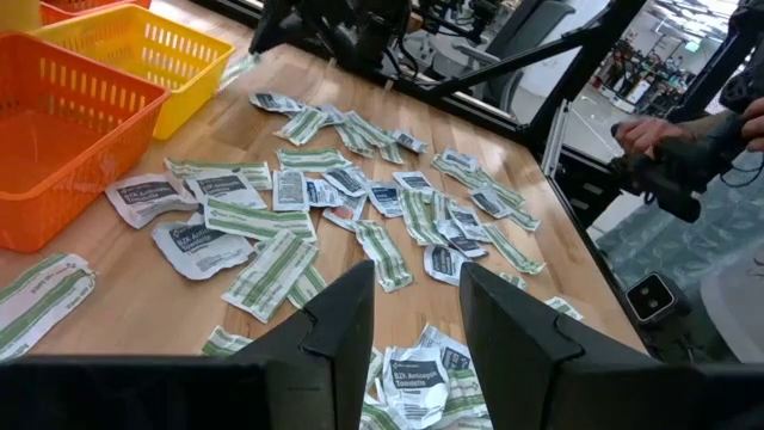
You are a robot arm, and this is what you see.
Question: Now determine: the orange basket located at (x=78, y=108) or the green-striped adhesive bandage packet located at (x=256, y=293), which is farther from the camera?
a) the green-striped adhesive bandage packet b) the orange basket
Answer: b)

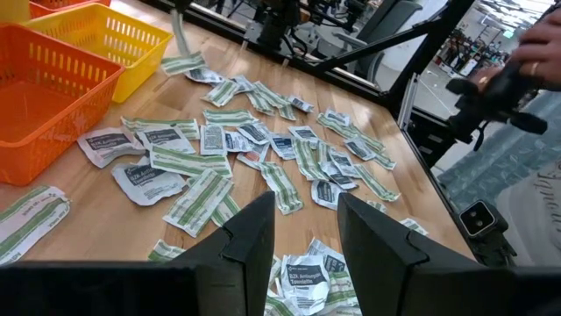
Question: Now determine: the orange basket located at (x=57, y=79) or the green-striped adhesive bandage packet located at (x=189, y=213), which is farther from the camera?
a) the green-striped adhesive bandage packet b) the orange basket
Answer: b)

